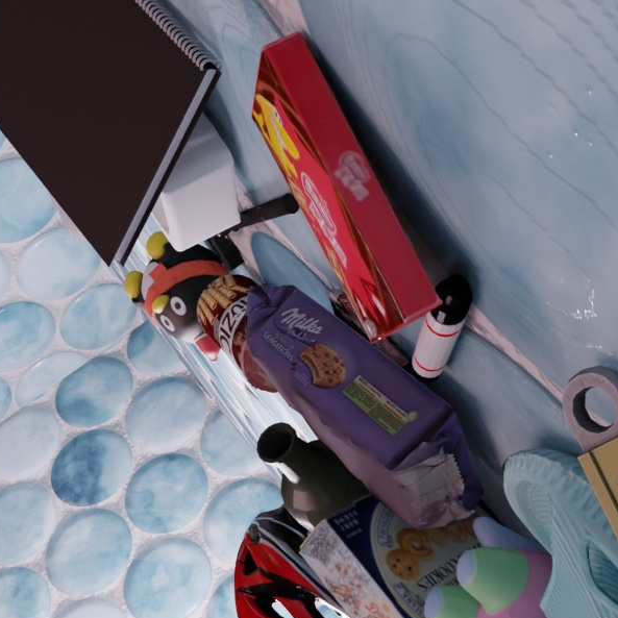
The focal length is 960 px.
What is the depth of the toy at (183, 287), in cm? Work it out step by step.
Edge pixels: (124, 287), (219, 346)
Actual size ≈ 11.8 cm
Size in pixels = √((219 - 124)² + (346 - 287)²) = 112 px
Depth = focal length · actual size / size in pixels = 960 · 11.8 / 112 = 101.1 cm
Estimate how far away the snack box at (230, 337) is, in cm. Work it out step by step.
Edge pixels: (232, 273), (253, 386)
Actual size ≈ 10.4 cm
Size in pixels = √((253 - 232)² + (386 - 273)²) = 115 px
Depth = focal length · actual size / size in pixels = 960 · 10.4 / 115 = 86.8 cm
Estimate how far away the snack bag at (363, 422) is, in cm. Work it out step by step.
Edge pixels: (249, 290), (474, 515)
Actual size ≈ 20.8 cm
Size in pixels = √((474 - 249)² + (515 - 290)²) = 318 px
Depth = focal length · actual size / size in pixels = 960 · 20.8 / 318 = 62.8 cm
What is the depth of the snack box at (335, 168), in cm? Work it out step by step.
Edge pixels: (262, 48), (408, 325)
Actual size ≈ 14.7 cm
Size in pixels = √((408 - 262)² + (325 - 48)²) = 313 px
Depth = focal length · actual size / size in pixels = 960 · 14.7 / 313 = 45.1 cm
